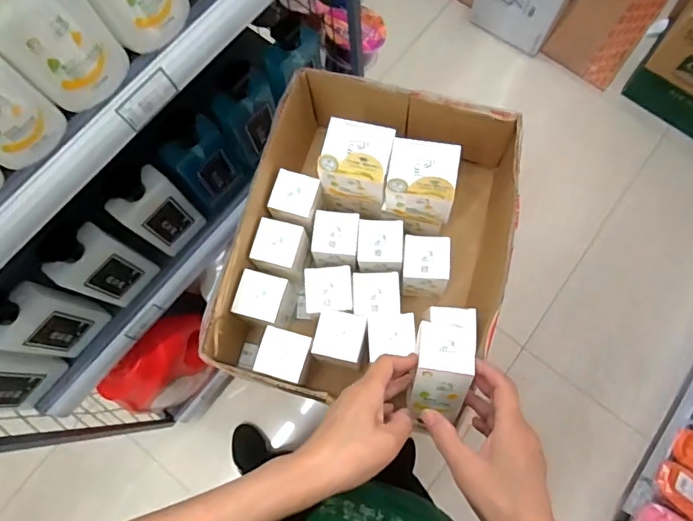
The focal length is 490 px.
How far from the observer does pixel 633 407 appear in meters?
1.31

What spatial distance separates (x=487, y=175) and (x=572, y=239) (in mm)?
774

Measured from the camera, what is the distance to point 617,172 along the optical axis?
1503mm

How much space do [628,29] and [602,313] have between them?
1000 mm

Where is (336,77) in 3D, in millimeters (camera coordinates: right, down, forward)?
(-12, -227, 606)

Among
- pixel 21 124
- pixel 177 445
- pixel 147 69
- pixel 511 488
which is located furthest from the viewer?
pixel 177 445

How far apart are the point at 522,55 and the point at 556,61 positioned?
11.6cm

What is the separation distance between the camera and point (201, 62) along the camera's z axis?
0.54 meters

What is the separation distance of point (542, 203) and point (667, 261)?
0.40 meters

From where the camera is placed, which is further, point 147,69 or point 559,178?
point 559,178

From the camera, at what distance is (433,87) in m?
1.63

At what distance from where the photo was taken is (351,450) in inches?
14.49

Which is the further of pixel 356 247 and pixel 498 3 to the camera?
pixel 498 3

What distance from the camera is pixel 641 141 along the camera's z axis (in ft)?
4.94

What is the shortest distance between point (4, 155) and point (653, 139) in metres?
1.67

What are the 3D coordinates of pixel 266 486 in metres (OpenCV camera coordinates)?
(-0.054, 0.154, 0.348)

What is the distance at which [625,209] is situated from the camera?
1444 millimetres

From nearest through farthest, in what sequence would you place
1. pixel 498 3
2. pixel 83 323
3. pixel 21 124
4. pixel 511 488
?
pixel 511 488, pixel 21 124, pixel 83 323, pixel 498 3

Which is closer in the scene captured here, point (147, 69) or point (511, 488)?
point (511, 488)

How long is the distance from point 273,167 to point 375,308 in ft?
0.68

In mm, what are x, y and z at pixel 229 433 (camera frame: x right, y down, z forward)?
(-288, 429, 1268)

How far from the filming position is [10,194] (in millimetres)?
480

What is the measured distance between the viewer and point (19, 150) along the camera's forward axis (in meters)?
0.47
